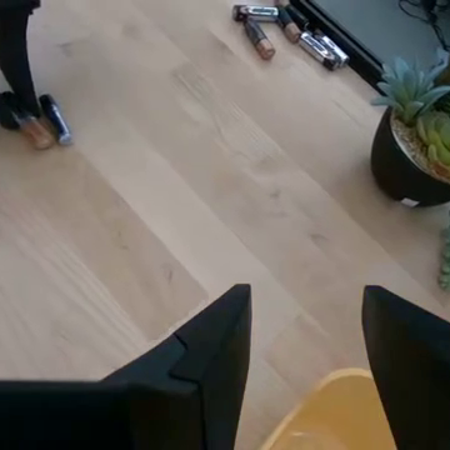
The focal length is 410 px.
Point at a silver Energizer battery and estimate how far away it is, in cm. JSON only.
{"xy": [314, 48], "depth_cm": 43.4}
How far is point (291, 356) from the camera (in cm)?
26.8
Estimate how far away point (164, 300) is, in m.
0.26
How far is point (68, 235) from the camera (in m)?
0.26
